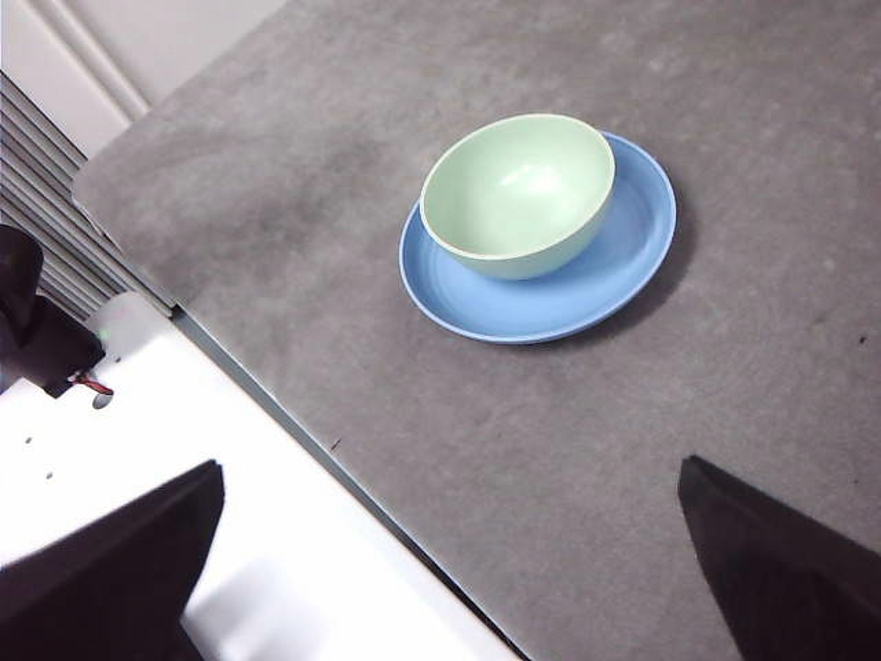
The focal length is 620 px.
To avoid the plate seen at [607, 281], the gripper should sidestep left.
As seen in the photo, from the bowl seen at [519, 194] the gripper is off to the left.
